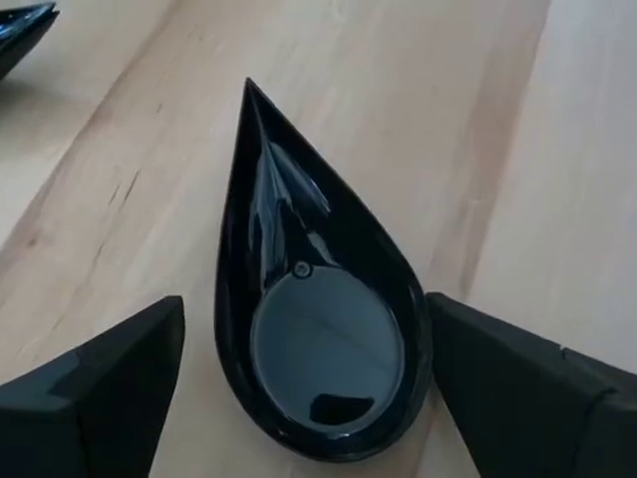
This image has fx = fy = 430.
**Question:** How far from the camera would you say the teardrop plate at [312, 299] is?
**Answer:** approx. 11.2 cm

